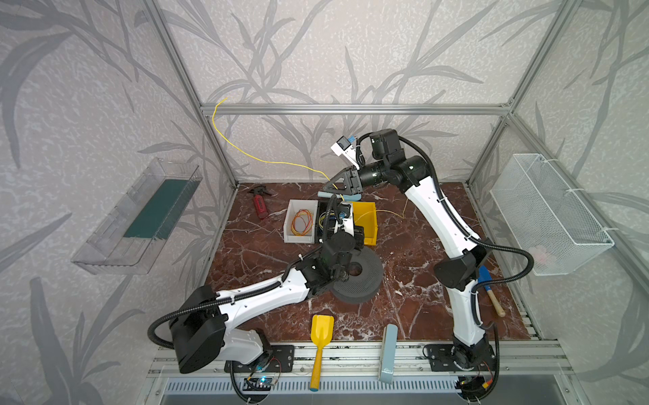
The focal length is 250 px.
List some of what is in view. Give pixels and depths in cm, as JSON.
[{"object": "grey perforated cable spool", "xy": [369, 280], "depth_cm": 84.7}, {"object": "orange and red cable coil", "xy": [301, 224], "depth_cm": 101.3}, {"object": "white storage bin", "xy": [301, 221], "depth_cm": 101.5}, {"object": "aluminium frame rail", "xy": [494, 110], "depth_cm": 97.2}, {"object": "black storage bin", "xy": [322, 206], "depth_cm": 104.3}, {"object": "yellow and blue cable coil", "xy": [332, 219], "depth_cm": 108.1}]
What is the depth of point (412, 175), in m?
0.554
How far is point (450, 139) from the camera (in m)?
1.108
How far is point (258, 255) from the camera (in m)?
0.983
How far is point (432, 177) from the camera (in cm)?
56.1
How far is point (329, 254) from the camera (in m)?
0.540
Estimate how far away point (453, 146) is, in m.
1.138
